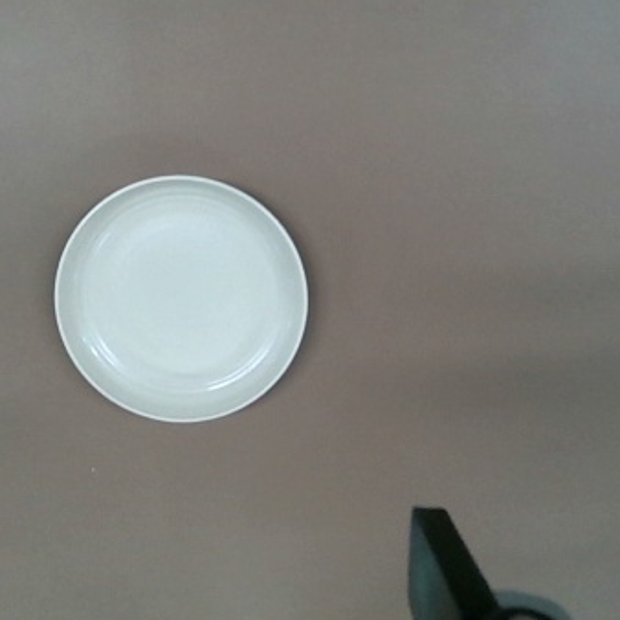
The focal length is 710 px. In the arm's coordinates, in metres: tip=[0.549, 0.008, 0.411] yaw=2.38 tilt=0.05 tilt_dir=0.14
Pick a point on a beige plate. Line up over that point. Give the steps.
Beige plate: at (180, 298)
Where the gripper would land: (250, 261)
Offset right in the picture ≈ -0.057 m
Offset up in the picture ≈ -0.030 m
Picture right, in the arm's axes = (cos(yaw), sin(yaw)) = (cos(2.38), sin(2.38)) = (-0.724, 0.690)
Picture up, in the arm's axes = (-sin(yaw), cos(yaw)) = (-0.690, -0.724)
Move = offset right · picture right + offset up · picture up = -0.057 · (-0.724, 0.690) + (-0.030) · (-0.690, -0.724) = (0.062, -0.018) m
Target = tip + move = (0.549, 0.008) + (0.062, -0.018) = (0.611, -0.010) m
Distance to move = √(0.062² + (-0.018)²) = 0.065 m
Lined up to begin with (within 0.02 m)? 0.065 ≥ 0.02, so no
